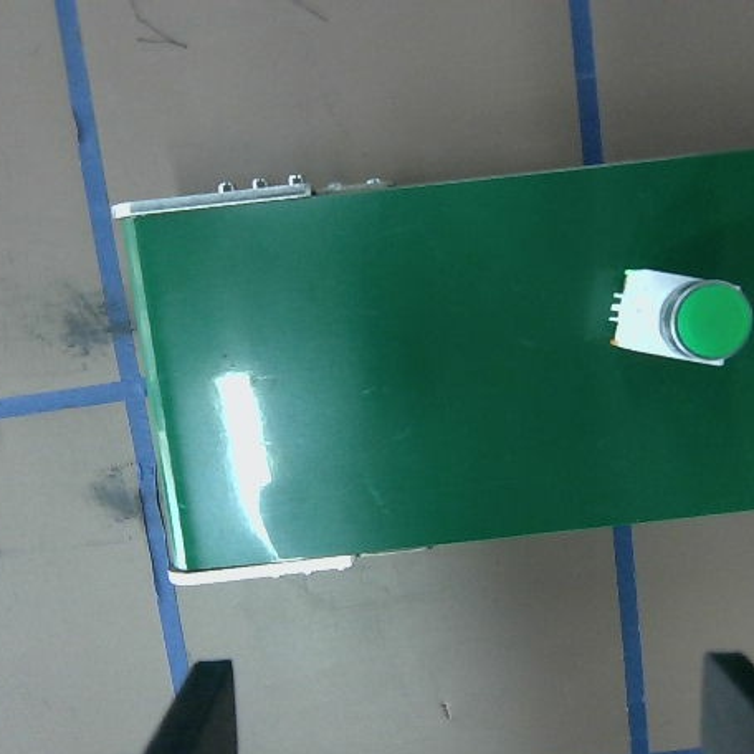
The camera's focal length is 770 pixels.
### How broad is the button at (x=687, y=318)?
approximately 2.7 cm

### From where this photo was taken, how far away is the button at (x=687, y=318)?
approximately 26.8 cm

